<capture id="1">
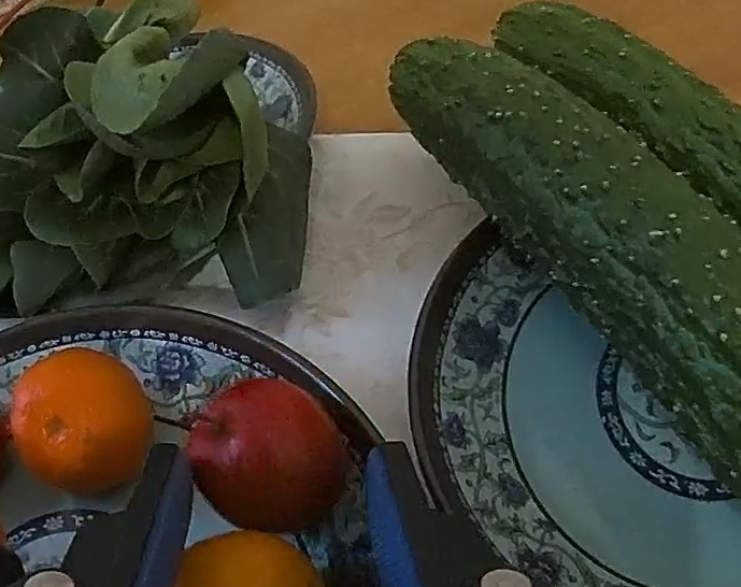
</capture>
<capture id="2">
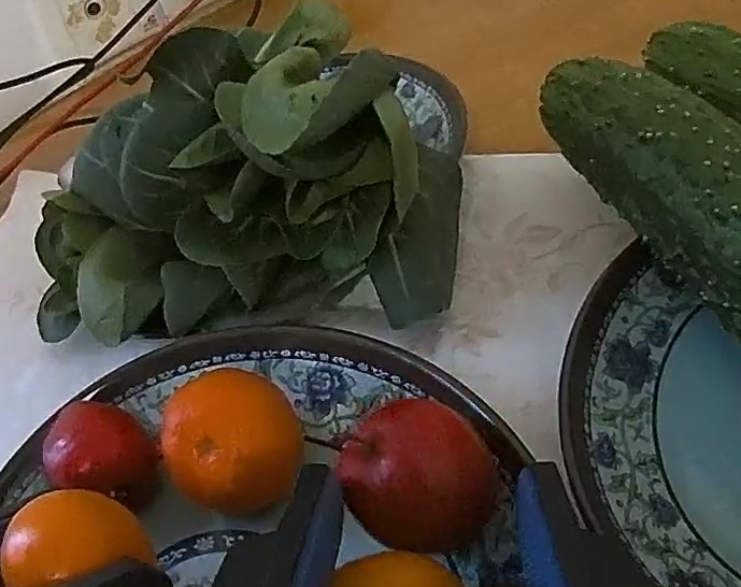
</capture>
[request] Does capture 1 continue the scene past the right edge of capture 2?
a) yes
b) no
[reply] a
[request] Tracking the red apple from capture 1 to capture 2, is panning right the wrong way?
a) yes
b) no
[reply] b
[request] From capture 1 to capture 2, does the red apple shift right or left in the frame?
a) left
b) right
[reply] b
